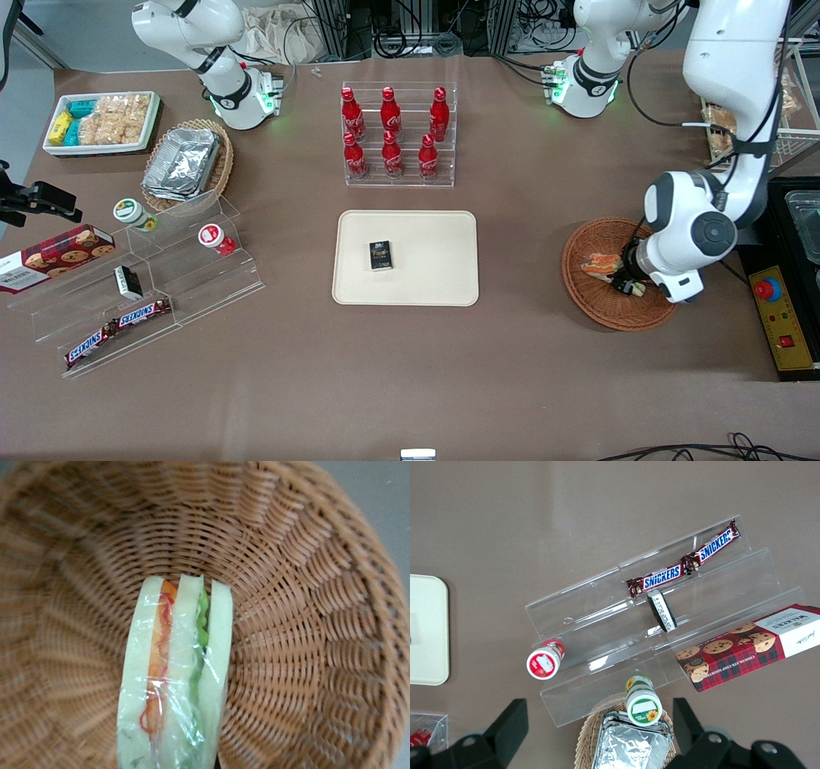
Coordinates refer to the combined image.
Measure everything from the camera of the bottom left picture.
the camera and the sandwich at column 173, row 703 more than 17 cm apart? No.
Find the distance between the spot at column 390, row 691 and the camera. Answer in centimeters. It's 17.7 cm away.
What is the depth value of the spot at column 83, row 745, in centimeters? Roughly 23.2 cm from the viewpoint.
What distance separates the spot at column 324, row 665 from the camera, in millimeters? Close to 215 mm.
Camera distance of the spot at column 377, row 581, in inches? About 6.9 in.
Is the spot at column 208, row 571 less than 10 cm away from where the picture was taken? No.
